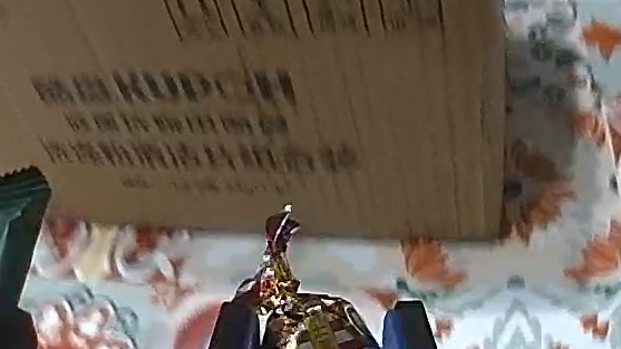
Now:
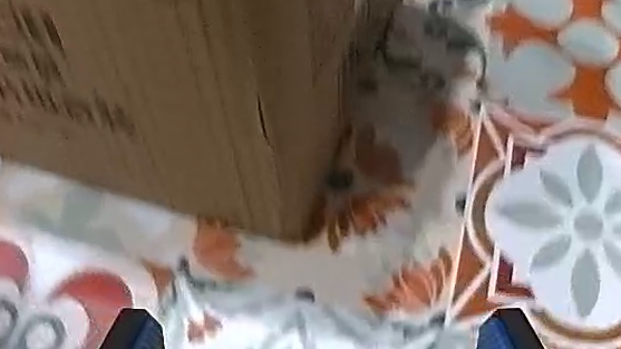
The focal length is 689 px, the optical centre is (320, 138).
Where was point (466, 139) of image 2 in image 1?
[599, 133]
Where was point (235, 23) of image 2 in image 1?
[470, 47]
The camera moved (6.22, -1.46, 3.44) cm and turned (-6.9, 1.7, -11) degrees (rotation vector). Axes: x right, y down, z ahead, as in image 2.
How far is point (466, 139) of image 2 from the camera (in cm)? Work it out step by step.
In image 1: (599, 133)
Lens distortion: too large to triangulate
Estimated depth ≈ 25.9 cm
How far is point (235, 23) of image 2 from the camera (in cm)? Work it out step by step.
In image 1: (470, 47)
Lens distortion: small
Without the rotation = (470, 47) rotated by (6.9, -1.7, 11) degrees = (475, -9)
Parallax in x = 475 − 235 = 240 px
Pixels from centre = 475 − 320 = 155 px
Depth = (focal length × move right − pixels from centre × move ahead) ÷ parallax = (689 × 6.22 − 155 × 3.44) ÷ 240 = (4285.58 − 533.2) ÷ 240 = 3752.38 ÷ 240 = 15.6 cm
